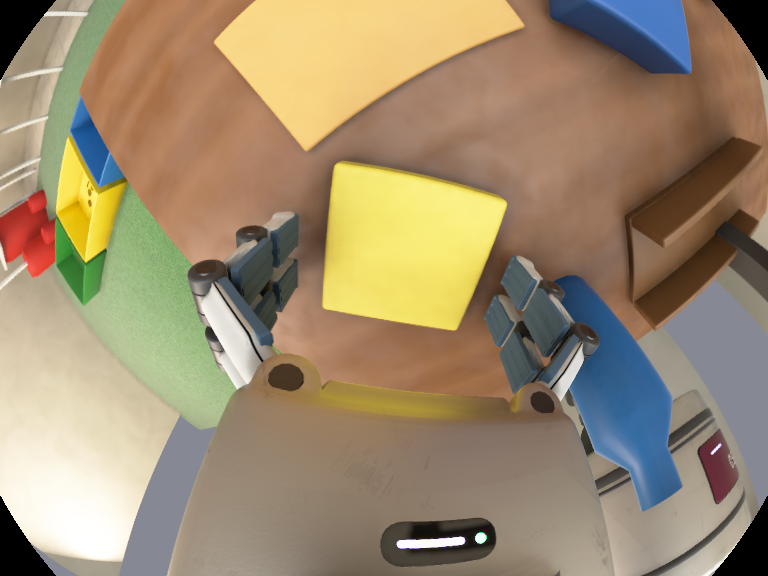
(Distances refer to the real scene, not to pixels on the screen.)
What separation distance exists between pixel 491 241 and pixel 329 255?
0.290ft

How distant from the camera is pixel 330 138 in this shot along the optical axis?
0.120 metres

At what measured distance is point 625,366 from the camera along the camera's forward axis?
8.7 cm

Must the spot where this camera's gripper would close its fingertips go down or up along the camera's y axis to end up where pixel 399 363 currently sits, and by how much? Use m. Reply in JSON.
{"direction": "down", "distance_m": 0.072}

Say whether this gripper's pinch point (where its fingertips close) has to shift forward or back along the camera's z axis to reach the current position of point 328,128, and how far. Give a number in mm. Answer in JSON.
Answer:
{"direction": "back", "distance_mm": 35}

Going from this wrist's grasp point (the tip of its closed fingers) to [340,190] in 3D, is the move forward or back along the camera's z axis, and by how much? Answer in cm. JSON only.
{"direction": "back", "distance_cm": 2.7}

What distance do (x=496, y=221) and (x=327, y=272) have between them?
9.7cm

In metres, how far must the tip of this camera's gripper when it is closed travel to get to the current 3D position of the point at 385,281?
0.012

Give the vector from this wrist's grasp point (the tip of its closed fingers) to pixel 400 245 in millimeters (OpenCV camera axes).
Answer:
(-2, -12, -12)

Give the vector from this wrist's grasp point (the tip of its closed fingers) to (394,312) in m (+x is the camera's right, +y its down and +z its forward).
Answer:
(-0.004, 0.025, 0.013)

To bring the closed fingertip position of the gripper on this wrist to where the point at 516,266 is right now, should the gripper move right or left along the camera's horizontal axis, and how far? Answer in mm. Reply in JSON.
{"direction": "right", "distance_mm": 62}

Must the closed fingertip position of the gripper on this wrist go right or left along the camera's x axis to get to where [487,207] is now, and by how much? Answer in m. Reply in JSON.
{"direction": "right", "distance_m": 0.042}

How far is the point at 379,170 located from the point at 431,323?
0.097 metres

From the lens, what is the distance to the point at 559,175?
0.120m

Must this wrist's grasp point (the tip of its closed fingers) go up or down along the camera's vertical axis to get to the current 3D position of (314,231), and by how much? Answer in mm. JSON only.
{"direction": "up", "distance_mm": 23}

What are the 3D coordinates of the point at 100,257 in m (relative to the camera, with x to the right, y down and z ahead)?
(-1.893, -0.204, 1.007)

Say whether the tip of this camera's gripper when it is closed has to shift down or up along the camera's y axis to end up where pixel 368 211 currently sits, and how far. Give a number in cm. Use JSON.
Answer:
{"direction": "up", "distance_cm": 2.8}

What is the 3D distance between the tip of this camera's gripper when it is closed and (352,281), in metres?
0.029

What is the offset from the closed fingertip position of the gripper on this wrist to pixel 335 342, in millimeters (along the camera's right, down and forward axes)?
(-48, 53, 51)

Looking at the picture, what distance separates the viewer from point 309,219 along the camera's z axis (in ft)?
0.478
